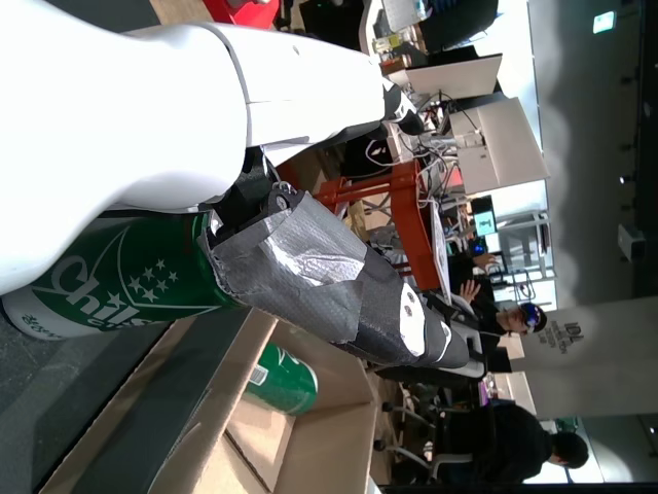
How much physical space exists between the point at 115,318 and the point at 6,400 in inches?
2.89

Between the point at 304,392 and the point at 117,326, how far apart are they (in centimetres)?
20.5

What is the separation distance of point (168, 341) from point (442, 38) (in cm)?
227.3

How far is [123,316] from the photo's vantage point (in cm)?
18.3

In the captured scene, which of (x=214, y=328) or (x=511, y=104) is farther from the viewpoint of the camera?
(x=511, y=104)

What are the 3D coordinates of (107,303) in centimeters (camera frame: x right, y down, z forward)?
(-10.2, 2.5, 17.8)

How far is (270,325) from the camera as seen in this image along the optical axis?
0.258 m

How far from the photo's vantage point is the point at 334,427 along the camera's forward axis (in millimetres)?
406

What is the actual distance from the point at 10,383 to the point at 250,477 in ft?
0.698

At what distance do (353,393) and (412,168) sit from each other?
1.043m

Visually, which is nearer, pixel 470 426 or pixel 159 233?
pixel 159 233

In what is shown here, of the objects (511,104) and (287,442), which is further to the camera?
(511,104)

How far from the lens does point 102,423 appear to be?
0.746 ft

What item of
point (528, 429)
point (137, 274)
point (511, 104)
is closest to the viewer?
point (137, 274)

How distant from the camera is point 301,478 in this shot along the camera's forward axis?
1.218ft

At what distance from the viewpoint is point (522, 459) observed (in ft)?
7.911

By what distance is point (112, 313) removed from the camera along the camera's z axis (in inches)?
7.15

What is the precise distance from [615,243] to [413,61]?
4455 mm

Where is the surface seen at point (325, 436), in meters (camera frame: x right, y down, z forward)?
(-0.013, 0.186, 0.400)

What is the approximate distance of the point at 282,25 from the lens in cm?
250.4

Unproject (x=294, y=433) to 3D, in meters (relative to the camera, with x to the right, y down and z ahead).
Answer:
(-0.045, 0.190, 0.415)

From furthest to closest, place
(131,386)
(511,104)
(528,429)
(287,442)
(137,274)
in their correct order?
(528,429) → (511,104) → (287,442) → (131,386) → (137,274)

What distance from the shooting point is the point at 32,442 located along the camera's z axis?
0.204 metres
